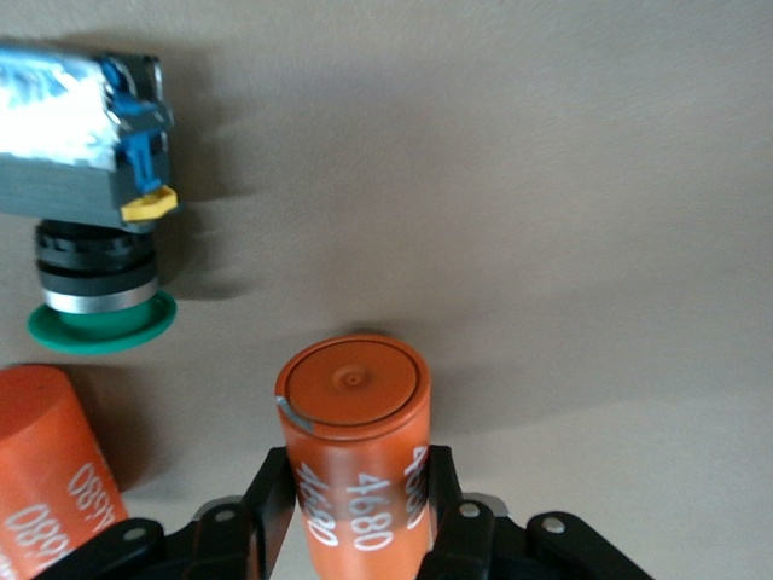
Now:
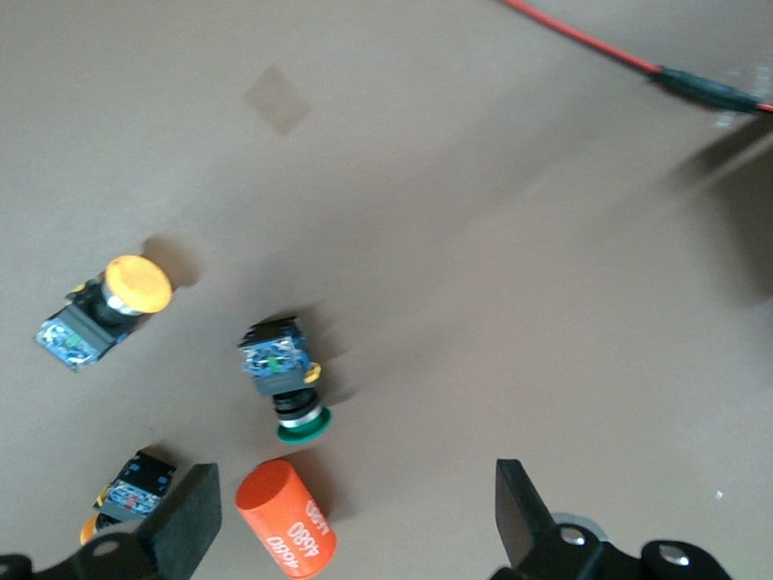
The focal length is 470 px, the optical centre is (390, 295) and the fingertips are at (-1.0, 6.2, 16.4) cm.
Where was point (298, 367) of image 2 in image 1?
[109, 170]
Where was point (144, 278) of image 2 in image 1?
out of view
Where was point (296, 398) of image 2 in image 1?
[92, 246]
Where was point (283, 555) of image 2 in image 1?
out of view
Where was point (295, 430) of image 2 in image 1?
[76, 322]
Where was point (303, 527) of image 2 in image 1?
[50, 515]
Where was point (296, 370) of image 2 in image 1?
[104, 174]
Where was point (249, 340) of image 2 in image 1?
out of view
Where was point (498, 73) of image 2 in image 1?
out of view
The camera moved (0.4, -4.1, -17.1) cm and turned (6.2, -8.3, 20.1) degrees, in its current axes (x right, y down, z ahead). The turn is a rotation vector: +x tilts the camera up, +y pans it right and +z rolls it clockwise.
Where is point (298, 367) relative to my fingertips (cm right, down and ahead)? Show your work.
Match in image 1: (109, 170)
Lens distortion: small
Without the rotation = (109, 170) rotated by (-6.2, 8.3, -20.1) degrees = (181, 313)
Shift in x = 181 − 298 = -117 px
Pixels from centre = 181 − 390 = -209 px
Depth = (focal length × move right − pixels from centre × move ahead) / shift = (470 × 0.4 − (-209) × (-17.1)) / (-117) = (188 − 3573.9) / (-117) = -3385.9 / (-117) = 28.9 cm
Right of the camera = (x − centre x) × depth / focal length = (298 − 390) × 28.9 / 470 = -5.7 cm
Down from the camera = (y − centre y) × depth / focal length = (367 − 295) × 28.9 / 470 = 4.4 cm
From the fingertips = (right, down, depth) − fingertips = (-5.7, 4.4, 28.9) − (-1.0, 6.2, 16.4) = (-4.7, -1.8, 12.5) cm
Between the fingers? no
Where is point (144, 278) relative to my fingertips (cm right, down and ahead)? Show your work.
Match in image 1: out of view, so can't triangulate
Depth ≈ 27.5 cm
Right of the camera = (x − centre x) × depth / focal length = (144 − 390) × 27.5 / 470 = -14.4 cm
Down from the camera = (y − centre y) × depth / focal length = (278 − 295) × 27.5 / 470 = -1.0 cm
From the fingertips = (right, down, depth) − fingertips = (-14.4, -1.0, 27.5) − (-1.0, 6.2, 16.4) = (-13.4, -7.2, 11.1) cm
Between the fingers? no
